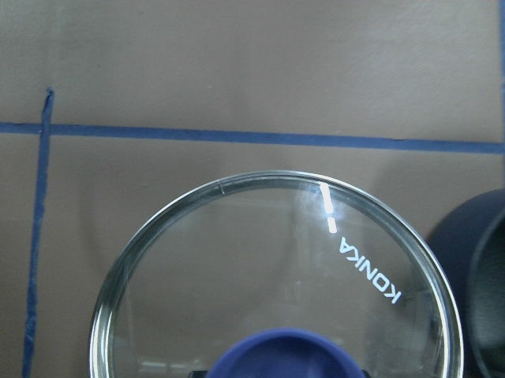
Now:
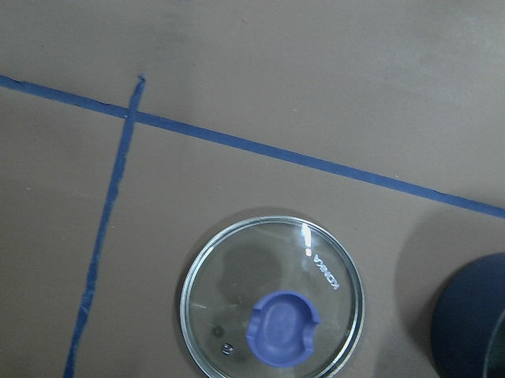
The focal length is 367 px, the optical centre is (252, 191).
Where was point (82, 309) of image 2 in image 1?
[27, 337]
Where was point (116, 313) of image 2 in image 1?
[61, 337]
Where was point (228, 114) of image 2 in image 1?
[141, 107]
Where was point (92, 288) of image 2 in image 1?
[34, 314]
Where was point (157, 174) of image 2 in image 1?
[80, 183]
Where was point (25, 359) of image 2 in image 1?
out of view
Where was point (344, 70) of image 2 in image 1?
[254, 34]
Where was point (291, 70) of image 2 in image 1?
[198, 48]
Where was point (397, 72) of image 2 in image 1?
[313, 23]
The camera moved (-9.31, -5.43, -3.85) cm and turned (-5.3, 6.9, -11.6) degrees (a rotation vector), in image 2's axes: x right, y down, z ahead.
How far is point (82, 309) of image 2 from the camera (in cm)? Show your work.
Match in image 1: (27, 337)
Lens distortion: small
Corrected for the turn = (27, 337) rotated by (5.3, -6.9, 11.6) degrees = (-55, 255)
Disparity in x = -55 - 82 = -137 px
Pixels from centre = -55 - 252 = -307 px
Depth = (focal length × move right - pixels from centre × move ahead) / disparity = (367 × (-9.31) - (-307) × (-3.85)) / (-137) = (-3416.77 - 1181.95) / (-137) = -4598.72 / (-137) = 33.6 cm
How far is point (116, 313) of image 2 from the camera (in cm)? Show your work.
Match in image 1: (61, 337)
Lens distortion: small
Corrected for the turn = (61, 337) rotated by (5.3, -6.9, 11.6) degrees = (-17, 261)
Disparity in x = -17 - 116 = -133 px
Pixels from centre = -17 - 252 = -269 px
Depth = (focal length × move right - pixels from centre × move ahead) / disparity = (367 × (-9.31) - (-269) × (-3.85)) / (-133) = (-3416.77 - 1035.65) / (-133) = -4452.42 / (-133) = 33.5 cm
